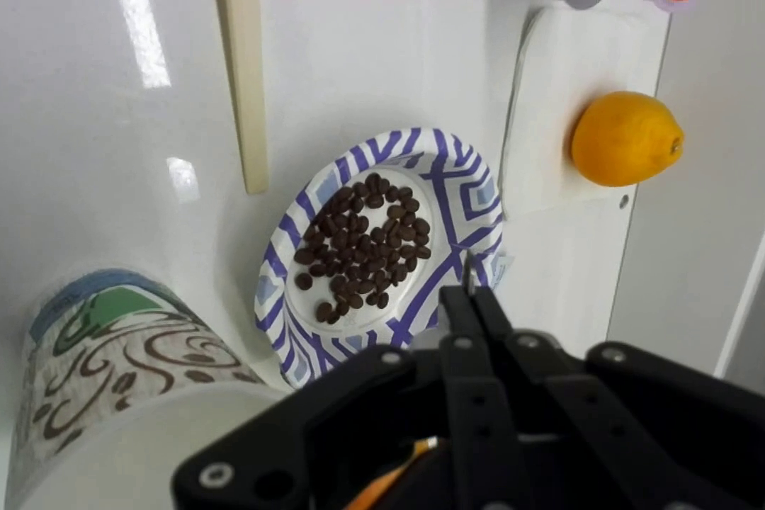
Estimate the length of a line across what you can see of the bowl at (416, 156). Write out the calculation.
Actual span ≈ 13.8 cm
Edges: (263, 331), (488, 168)
Apparent span = √((488 - 263)² + (331 - 168)²) = 278 px
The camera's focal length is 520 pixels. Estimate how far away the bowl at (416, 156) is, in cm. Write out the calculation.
Depth = focal length × actual span / apparent span = 520 × 13.8 / 278 = 25.8 cm
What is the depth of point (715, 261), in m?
0.397
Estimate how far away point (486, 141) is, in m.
0.315
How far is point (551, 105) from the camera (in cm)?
32.6
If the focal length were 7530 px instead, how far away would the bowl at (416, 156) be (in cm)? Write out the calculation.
Depth = focal length × actual span / apparent span = 7530 × 13.8 / 278 = 373.8 cm
